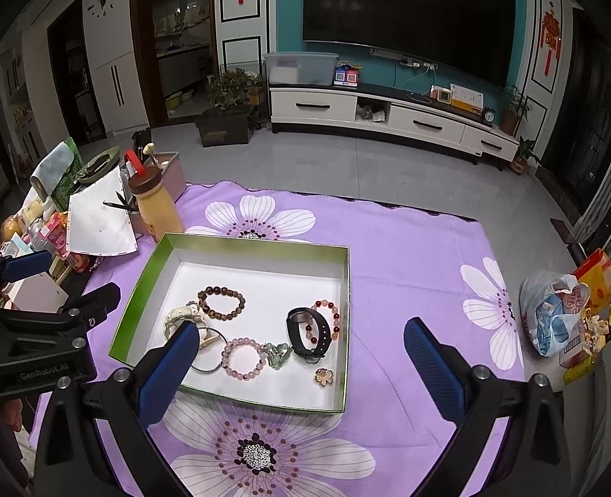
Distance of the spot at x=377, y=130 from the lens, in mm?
Approximately 1586 mm.
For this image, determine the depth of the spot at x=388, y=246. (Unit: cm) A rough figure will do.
Close to 42 cm.
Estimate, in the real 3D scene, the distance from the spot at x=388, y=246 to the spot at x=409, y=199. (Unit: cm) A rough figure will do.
Estimated: 97 cm.
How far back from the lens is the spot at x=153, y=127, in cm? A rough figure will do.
206 cm.
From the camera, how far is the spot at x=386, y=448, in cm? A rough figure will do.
Somewhere near 21 cm.
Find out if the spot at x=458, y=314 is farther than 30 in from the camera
No
